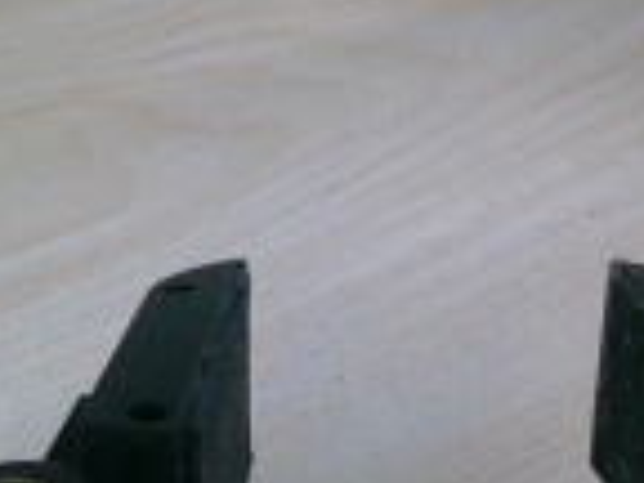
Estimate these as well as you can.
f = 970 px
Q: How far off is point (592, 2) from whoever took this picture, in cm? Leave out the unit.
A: 21
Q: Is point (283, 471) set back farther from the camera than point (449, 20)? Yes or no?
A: no
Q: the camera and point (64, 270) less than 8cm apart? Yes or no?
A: no
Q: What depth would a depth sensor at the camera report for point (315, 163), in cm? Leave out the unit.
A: 19
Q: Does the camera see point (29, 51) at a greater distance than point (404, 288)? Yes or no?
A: yes
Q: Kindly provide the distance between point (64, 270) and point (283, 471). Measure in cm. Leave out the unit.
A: 5
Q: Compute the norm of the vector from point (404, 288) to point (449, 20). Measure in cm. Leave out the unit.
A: 7
